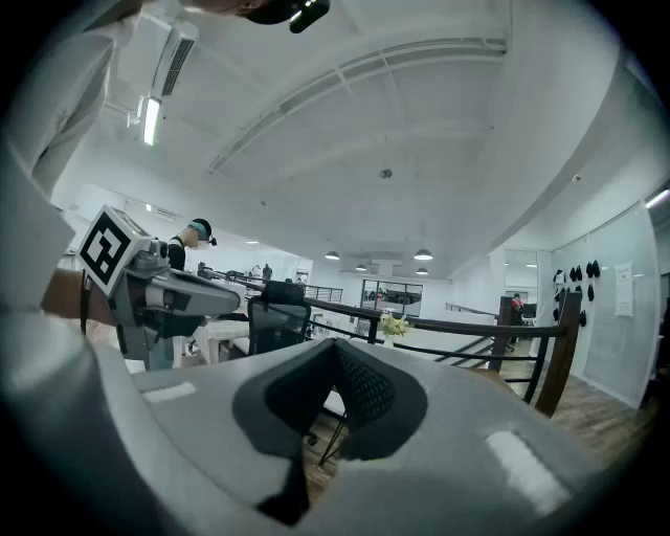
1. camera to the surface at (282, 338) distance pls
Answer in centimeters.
Around 112.0 cm
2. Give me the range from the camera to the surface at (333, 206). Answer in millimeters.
Around 3978 mm
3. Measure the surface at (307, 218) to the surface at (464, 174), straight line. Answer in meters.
Around 4.083 m
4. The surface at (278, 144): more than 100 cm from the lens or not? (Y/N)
Y
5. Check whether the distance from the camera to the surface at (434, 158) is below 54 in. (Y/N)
N
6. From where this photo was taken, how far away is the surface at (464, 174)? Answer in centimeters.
Around 218.9 cm
